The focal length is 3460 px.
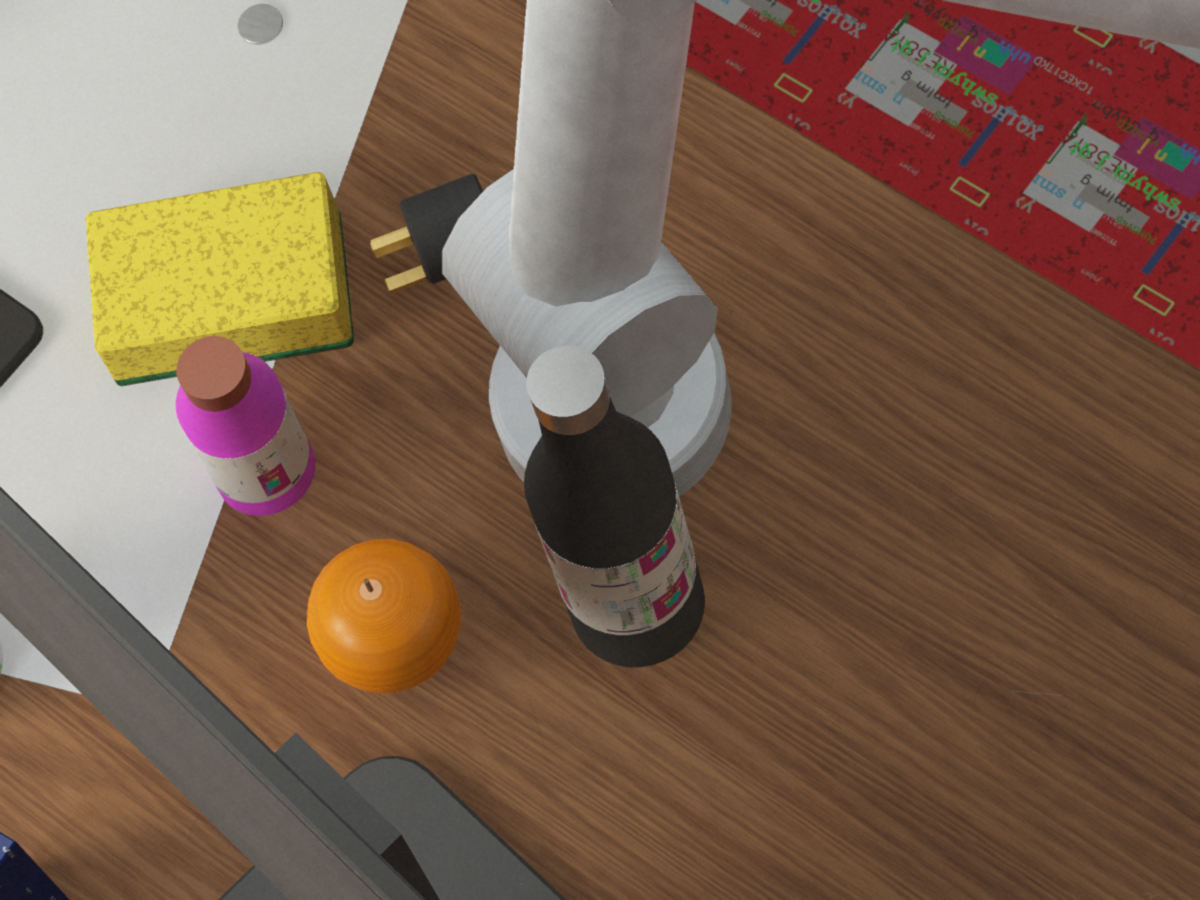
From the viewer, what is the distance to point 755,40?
8.720 feet

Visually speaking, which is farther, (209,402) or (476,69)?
(476,69)

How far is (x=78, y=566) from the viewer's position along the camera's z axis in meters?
1.049

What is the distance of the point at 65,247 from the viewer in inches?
64.53

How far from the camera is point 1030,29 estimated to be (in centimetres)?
263.1

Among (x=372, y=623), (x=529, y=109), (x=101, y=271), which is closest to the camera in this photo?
(x=529, y=109)

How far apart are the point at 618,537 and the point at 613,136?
0.171 metres

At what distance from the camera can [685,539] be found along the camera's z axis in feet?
4.757

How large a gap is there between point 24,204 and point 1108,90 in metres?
1.164

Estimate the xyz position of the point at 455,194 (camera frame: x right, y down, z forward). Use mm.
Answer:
(-66, -116, 1574)

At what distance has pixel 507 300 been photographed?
142.9 cm

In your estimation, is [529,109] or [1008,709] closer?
[529,109]

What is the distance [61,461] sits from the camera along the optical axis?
1593 millimetres

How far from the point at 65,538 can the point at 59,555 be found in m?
0.531

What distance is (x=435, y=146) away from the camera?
1636mm

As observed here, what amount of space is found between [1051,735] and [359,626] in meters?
0.299

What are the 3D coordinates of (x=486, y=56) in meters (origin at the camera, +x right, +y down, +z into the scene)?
(-0.054, -0.188, 1.653)
